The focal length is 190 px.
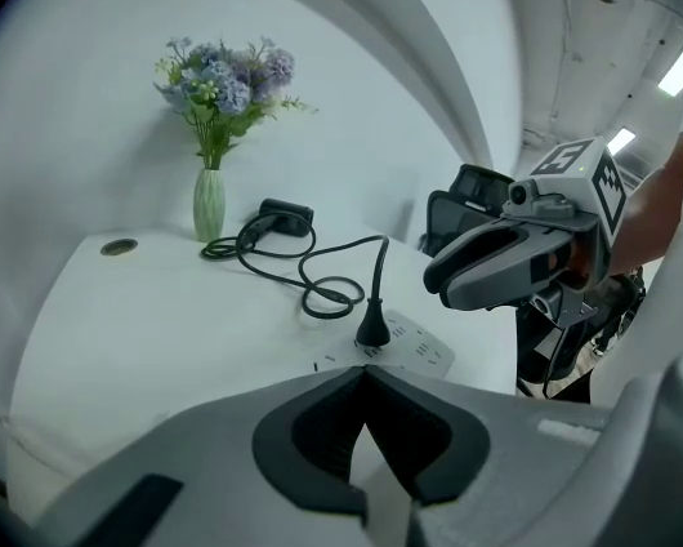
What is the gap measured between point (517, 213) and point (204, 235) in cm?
45.5

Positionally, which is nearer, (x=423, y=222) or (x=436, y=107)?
(x=436, y=107)

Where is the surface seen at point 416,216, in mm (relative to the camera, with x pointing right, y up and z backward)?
(467, 360, -1121)

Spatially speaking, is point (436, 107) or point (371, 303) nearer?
point (371, 303)

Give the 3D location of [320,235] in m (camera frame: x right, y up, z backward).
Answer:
(-0.057, 0.100, -0.509)

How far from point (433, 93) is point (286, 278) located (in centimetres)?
110.6

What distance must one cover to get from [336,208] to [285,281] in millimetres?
472

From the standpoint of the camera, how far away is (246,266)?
11.22 inches

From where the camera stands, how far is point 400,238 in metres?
1.100

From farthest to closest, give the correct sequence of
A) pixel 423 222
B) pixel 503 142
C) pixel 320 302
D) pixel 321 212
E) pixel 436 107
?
1. pixel 503 142
2. pixel 423 222
3. pixel 436 107
4. pixel 321 212
5. pixel 320 302

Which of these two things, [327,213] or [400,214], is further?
[400,214]

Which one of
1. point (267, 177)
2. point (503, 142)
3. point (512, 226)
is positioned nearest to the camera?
point (512, 226)

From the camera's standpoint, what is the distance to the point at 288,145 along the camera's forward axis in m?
0.449

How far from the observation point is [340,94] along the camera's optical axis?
45.0cm

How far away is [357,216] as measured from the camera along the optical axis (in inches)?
30.35

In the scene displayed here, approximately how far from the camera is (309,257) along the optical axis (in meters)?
0.368

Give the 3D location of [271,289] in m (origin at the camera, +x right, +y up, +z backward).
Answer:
(-0.095, -0.022, -0.259)

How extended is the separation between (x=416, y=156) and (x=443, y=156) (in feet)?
1.174

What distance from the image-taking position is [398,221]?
3.302 ft

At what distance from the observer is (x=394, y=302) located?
0.978ft

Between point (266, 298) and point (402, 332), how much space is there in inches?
6.58

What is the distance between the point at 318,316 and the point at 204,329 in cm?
12.2

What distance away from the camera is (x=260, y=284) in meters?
0.263
